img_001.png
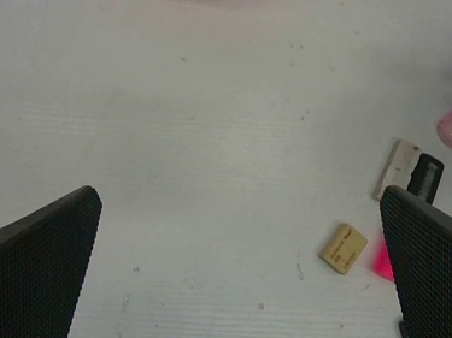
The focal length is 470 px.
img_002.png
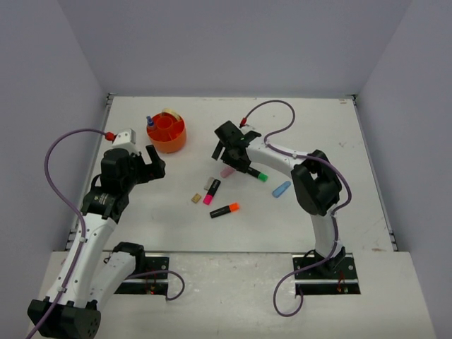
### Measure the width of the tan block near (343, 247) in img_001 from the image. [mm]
25 millimeters.

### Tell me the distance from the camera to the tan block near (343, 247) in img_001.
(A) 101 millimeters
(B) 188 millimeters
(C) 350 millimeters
(C)

